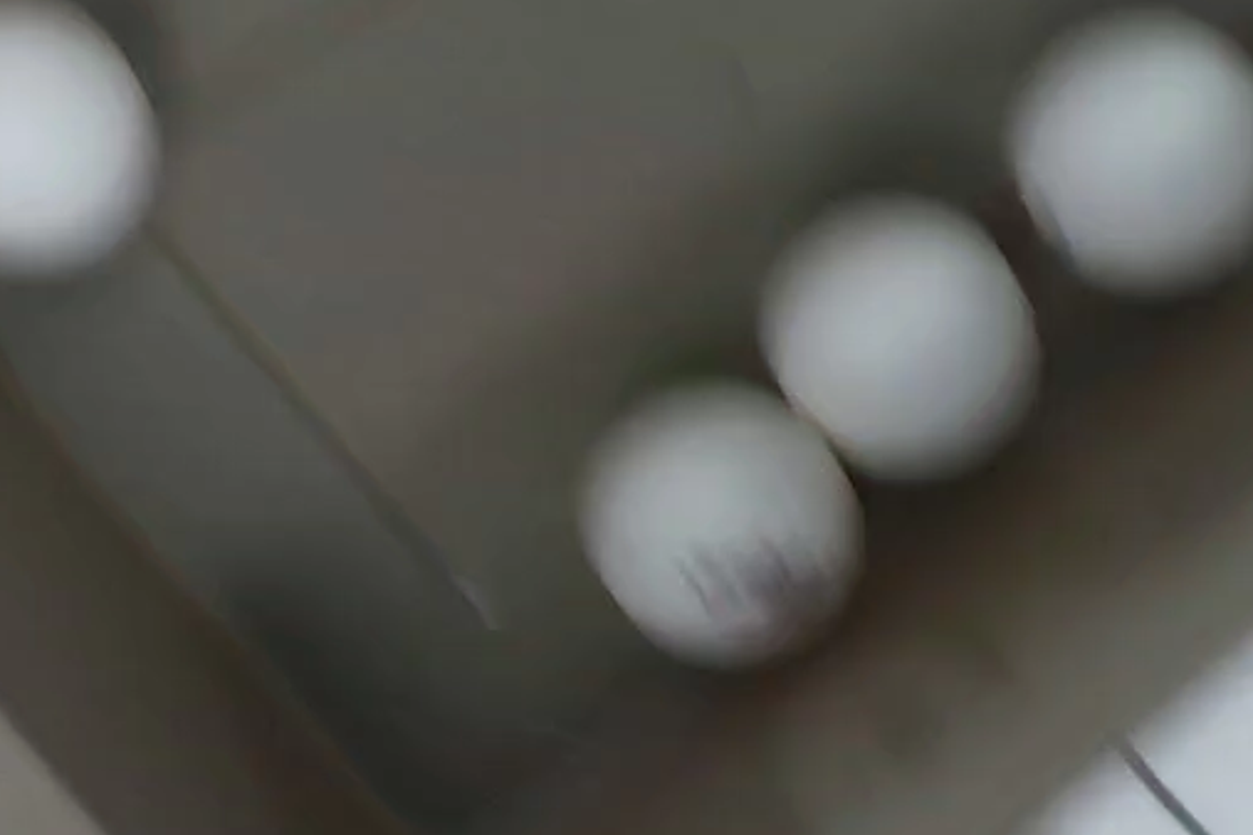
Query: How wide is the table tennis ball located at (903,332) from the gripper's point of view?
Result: 4.5 cm
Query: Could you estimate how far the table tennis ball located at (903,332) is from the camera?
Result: 33.0 cm
